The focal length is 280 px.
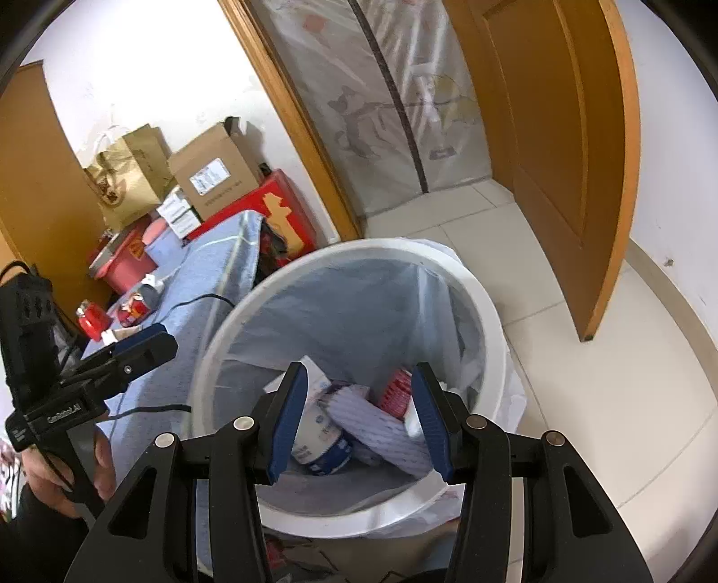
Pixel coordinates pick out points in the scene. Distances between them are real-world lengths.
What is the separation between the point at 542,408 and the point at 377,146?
1227 millimetres

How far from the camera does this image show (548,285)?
2.394ft

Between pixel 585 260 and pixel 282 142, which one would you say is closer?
pixel 585 260

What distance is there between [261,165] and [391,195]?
2.293ft

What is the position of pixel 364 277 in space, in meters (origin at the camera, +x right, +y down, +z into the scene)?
(0.005, -0.014, 0.272)

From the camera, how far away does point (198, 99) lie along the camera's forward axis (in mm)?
704

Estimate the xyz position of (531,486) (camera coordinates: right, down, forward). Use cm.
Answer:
(5.0, 5.5, 5.2)

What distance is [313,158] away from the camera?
3.036ft

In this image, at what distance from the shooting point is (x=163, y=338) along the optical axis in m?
0.14

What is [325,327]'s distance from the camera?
301 mm

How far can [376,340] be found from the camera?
0.977ft

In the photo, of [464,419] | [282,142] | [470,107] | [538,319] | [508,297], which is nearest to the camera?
[464,419]

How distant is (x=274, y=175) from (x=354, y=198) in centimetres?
56.1

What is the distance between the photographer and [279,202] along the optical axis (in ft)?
2.86

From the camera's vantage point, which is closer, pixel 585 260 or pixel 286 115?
pixel 585 260

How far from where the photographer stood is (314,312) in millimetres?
293

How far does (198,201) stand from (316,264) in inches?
30.89

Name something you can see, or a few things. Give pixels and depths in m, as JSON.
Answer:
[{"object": "round white bin", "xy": [487, 314], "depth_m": 0.160}, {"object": "ribbed foam sleeve", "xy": [386, 429], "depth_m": 0.211}, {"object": "tub", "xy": [321, 442], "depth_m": 0.208}]
